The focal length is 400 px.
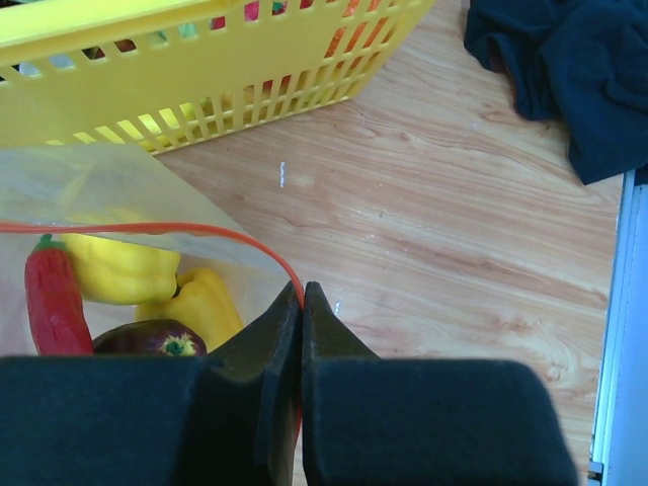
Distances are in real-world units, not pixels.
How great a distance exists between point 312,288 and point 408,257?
0.925ft

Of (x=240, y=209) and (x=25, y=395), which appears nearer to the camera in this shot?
(x=25, y=395)

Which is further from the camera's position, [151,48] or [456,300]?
[456,300]

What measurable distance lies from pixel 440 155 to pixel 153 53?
0.31 m

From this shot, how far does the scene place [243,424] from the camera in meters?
0.05

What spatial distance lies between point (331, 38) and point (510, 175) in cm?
27.3

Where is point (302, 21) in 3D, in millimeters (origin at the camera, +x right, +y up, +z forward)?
(-11, 125, 224)

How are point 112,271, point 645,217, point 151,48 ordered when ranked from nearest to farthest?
point 151,48
point 112,271
point 645,217

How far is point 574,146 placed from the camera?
418 millimetres

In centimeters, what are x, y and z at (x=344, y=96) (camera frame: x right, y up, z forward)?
(2.3, 14.3, 39.0)

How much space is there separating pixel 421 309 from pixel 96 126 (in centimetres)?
32.1

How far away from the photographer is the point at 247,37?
220 mm

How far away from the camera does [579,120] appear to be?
1.286 ft

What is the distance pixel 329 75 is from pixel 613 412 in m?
0.45

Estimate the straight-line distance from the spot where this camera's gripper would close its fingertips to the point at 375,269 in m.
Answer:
0.25

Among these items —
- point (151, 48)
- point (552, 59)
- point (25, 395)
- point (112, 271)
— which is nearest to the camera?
point (25, 395)

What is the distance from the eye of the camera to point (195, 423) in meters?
0.03

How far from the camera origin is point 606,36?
1.245 ft

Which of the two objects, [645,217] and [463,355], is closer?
[463,355]

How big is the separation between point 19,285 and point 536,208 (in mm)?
508

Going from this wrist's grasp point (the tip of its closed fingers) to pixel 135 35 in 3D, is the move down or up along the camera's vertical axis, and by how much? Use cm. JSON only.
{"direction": "up", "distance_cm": 10.9}

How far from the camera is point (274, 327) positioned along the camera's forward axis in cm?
9.8

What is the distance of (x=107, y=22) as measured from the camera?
15.6 centimetres

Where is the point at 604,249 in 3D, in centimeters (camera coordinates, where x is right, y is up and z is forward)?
(31.7, -1.0, 43.5)

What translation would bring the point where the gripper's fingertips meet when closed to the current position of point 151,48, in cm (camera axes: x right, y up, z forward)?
(-7.9, 11.7, 4.8)

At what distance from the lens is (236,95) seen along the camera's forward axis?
29.4 cm

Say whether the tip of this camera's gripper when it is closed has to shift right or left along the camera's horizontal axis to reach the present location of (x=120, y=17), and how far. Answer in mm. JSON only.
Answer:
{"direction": "left", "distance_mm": 73}
